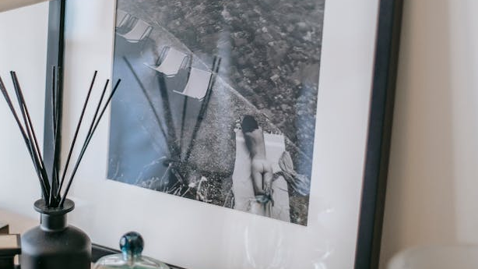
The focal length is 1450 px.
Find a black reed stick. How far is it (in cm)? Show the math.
Pixel: (30, 139)
Edges: (54, 66), (57, 207)
Apparent size = √((57 − 54)² + (207 − 66)²) = 141 px
True size ≈ 14.7 cm
Depth = focal length × true size / apparent size = 1450 × 14.7 / 141 = 151.2 cm
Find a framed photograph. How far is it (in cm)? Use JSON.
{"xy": [233, 42], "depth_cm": 150.9}
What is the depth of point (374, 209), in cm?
143.7
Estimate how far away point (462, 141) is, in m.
1.43
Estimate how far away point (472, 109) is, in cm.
142.2
